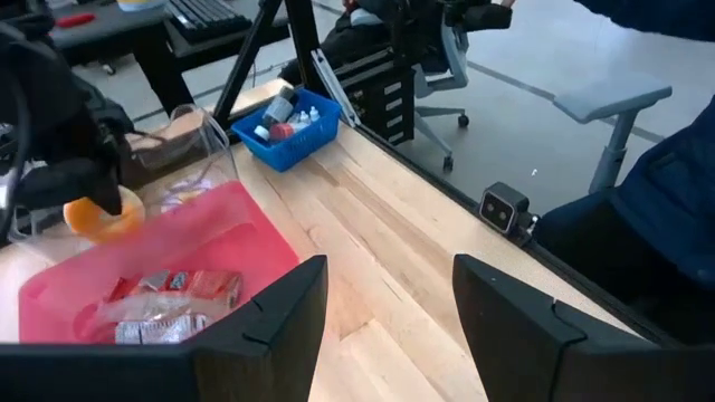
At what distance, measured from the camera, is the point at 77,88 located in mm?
323

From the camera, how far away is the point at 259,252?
459 mm

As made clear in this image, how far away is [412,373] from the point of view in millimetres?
338

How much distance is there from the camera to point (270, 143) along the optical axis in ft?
1.858

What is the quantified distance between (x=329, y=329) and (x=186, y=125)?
0.399 meters

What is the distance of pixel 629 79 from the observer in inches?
26.18

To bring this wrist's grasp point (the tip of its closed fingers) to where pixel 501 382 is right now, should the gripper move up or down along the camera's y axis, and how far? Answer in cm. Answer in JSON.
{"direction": "down", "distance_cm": 2.0}

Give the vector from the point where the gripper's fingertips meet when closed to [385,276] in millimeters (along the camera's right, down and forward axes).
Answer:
(19, 64, 308)

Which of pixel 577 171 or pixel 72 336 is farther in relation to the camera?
pixel 577 171

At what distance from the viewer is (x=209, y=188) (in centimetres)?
47.3

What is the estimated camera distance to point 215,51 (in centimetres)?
87.4

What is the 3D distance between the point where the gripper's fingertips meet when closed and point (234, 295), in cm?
33.4

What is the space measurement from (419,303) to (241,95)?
0.583m

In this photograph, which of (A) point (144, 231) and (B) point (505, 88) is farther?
(B) point (505, 88)

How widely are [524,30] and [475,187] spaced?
6.166ft

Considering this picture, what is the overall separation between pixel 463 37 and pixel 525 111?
27.13 inches

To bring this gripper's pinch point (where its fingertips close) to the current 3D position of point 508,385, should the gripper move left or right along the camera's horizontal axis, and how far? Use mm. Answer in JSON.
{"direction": "right", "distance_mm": 21}

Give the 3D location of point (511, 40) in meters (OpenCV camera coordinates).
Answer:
(1.141, -1.241, 2.725)

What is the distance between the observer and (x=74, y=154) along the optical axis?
0.355 meters

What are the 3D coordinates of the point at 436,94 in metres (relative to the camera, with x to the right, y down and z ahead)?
(0.479, -0.697, 2.289)

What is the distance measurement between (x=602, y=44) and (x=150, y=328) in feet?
10.412

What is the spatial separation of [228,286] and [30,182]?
0.669ft

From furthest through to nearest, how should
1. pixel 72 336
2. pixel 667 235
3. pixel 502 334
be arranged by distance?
pixel 667 235
pixel 72 336
pixel 502 334

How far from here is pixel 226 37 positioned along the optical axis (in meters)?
0.879

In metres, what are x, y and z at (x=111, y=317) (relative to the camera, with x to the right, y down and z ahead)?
(-0.263, 0.119, 0.378)

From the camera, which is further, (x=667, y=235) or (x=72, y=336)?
(x=667, y=235)

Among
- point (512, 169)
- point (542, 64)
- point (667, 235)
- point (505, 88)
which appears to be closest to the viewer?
point (667, 235)
